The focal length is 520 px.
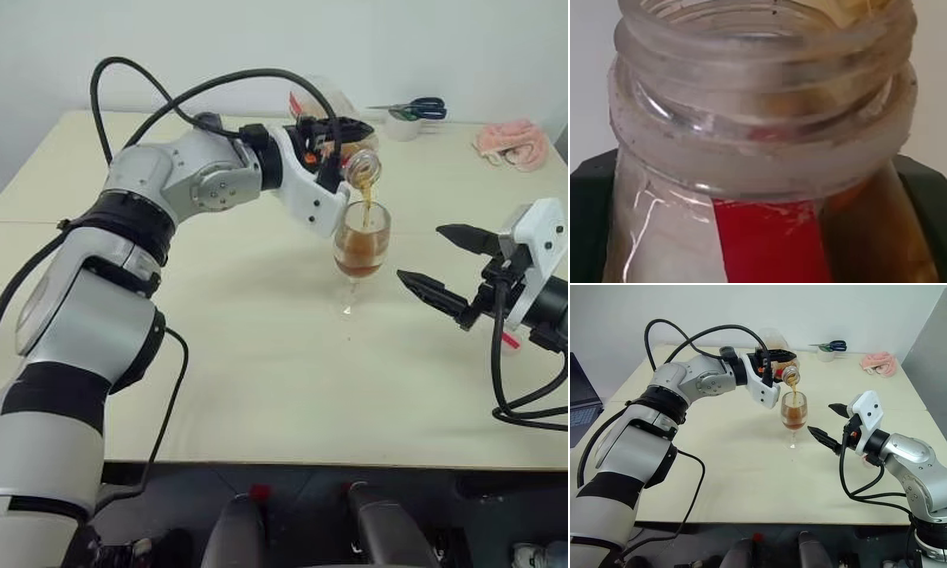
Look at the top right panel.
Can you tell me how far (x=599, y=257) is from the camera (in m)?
0.066

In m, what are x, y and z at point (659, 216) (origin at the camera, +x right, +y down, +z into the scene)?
(-0.012, 0.010, 0.066)

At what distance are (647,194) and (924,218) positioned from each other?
0.036 metres

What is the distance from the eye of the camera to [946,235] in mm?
70

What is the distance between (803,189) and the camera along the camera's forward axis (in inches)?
2.55

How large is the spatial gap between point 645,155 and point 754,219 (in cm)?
1.6

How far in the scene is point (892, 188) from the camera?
0.236ft

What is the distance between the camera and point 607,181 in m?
0.076

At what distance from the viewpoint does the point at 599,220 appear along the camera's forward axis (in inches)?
2.76

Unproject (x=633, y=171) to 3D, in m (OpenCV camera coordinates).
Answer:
(-0.017, 0.004, 0.069)

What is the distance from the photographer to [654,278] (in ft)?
0.211

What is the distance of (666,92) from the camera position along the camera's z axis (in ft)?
0.206

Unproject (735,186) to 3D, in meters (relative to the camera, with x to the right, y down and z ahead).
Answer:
(-0.003, 0.005, 0.064)

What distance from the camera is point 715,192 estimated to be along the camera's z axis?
0.212ft
